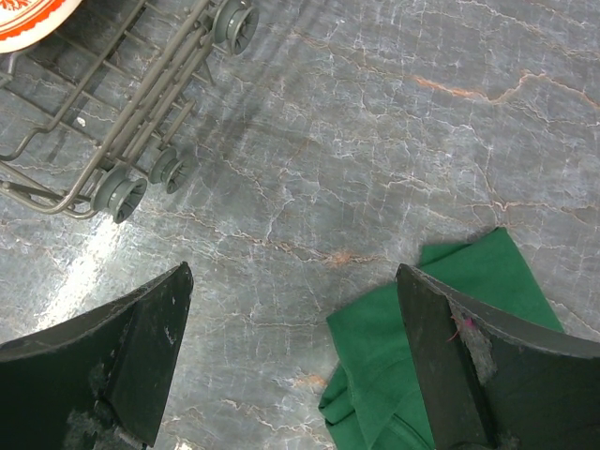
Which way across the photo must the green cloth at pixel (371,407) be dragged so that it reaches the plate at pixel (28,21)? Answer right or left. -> left
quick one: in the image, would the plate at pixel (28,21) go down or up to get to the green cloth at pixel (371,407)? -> down
